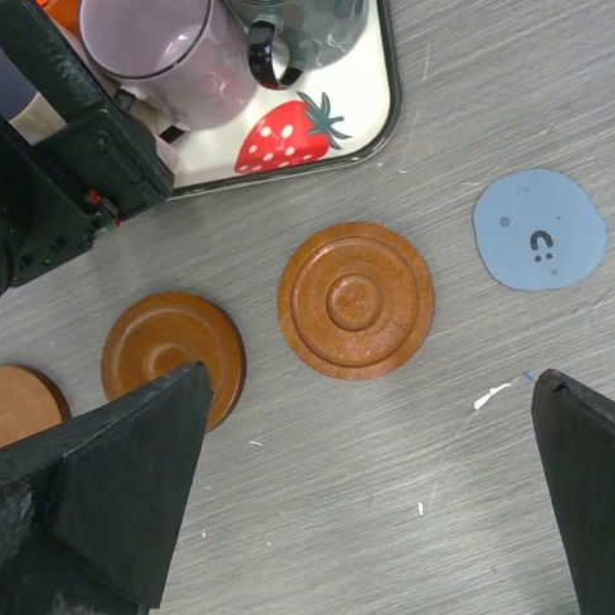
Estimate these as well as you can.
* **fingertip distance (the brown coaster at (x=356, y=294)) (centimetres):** 23.9
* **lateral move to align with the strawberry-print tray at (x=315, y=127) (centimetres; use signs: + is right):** -4.2
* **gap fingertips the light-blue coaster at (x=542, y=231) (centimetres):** 26.2
